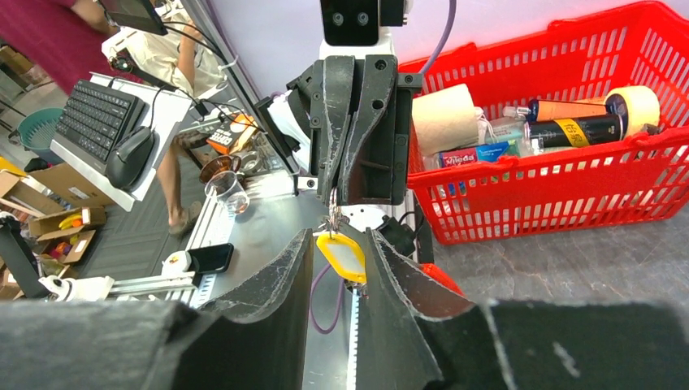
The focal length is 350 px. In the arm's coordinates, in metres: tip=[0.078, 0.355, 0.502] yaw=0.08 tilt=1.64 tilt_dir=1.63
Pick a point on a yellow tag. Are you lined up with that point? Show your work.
Yellow tag: at (342, 256)
Going straight down, the gripper lands at: (346, 252)
Gap right in the picture ≈ -0.002 m
Gap up in the picture ≈ 0.000 m
Picture right, in the arm's axes = (cos(yaw), sin(yaw)) = (cos(0.08), sin(0.08)) = (0.997, 0.080)
Picture up, in the arm's axes = (-sin(yaw), cos(yaw)) = (-0.080, 0.997)
Move = gap right * picture right + gap up * picture up = -0.002 * (0.997, 0.080) + 0.000 * (-0.080, 0.997) = (-0.002, 0.000) m
Target = tip + move = (0.078, 0.355) + (-0.002, 0.000) = (0.076, 0.355) m
Length of the move = sqrt((-0.002)^2 + 0.000^2) = 0.002 m
Lined up (within 0.02 m)? 0.002 < 0.02, so yes
